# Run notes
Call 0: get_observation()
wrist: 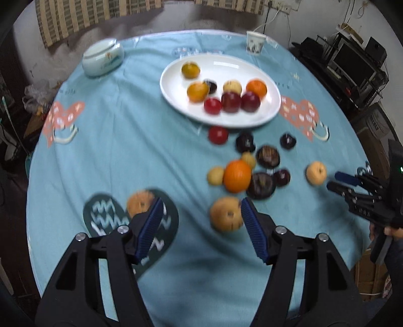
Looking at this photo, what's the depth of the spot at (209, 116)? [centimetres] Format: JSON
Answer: {"answer_cm": 26.7}
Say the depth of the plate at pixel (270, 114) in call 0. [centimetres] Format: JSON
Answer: {"answer_cm": 26.2}
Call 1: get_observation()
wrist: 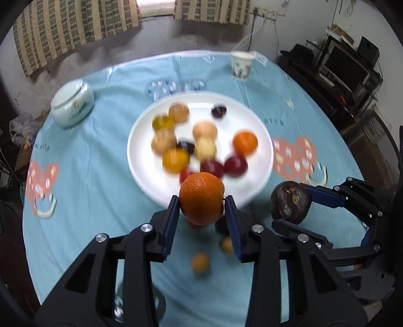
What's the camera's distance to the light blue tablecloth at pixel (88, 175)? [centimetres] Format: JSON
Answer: {"answer_cm": 23.5}
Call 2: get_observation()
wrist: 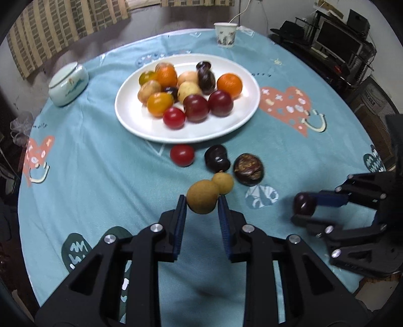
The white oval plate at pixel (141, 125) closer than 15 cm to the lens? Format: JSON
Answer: {"answer": false}
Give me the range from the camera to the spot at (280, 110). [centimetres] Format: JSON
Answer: {"answer_cm": 25.6}
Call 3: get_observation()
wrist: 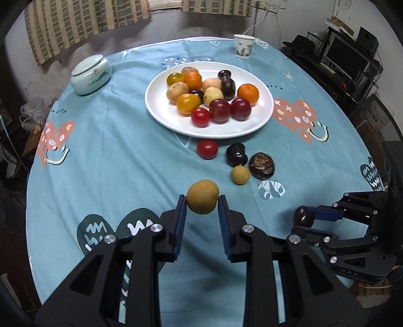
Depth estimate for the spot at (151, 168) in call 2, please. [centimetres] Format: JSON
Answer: {"answer_cm": 20.3}
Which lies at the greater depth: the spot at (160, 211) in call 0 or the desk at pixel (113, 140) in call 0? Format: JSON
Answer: {"answer": "desk at pixel (113, 140) in call 0"}
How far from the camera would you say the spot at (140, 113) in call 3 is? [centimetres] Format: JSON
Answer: {"answer_cm": 27.9}
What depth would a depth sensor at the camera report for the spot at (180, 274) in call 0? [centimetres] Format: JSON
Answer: {"answer_cm": 15.9}
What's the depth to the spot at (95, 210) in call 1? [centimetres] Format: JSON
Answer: {"answer_cm": 20.6}
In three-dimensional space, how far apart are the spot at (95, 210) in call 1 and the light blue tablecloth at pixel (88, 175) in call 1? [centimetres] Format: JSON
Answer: {"answer_cm": 7.1}
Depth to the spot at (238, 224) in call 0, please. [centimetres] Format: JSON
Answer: {"answer_cm": 17.3}
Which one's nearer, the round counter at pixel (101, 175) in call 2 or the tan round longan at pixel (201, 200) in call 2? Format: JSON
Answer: {"answer": "tan round longan"}
